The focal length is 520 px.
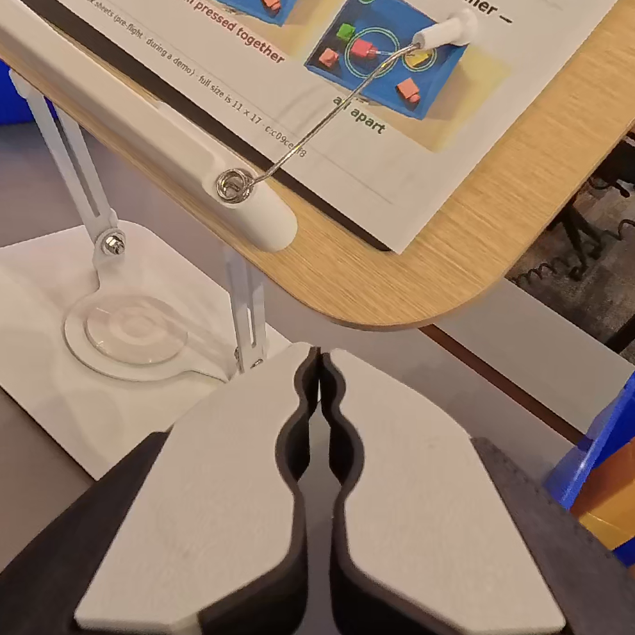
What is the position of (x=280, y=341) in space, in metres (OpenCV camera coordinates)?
(-0.026, 0.021, 0.378)

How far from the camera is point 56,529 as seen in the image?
0.240ft

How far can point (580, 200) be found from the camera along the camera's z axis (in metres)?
3.470

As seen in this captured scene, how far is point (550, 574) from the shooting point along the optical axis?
67mm

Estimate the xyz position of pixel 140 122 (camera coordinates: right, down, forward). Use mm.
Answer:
(-57, -60, 175)

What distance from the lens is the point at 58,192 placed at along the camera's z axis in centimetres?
43.6

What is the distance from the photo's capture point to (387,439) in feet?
0.305

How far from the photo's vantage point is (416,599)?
0.208 ft

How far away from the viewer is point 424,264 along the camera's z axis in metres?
0.167

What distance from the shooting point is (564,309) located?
7.528 feet

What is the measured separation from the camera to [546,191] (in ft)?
0.540

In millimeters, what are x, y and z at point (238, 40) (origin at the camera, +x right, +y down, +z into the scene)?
(-28, -98, 202)
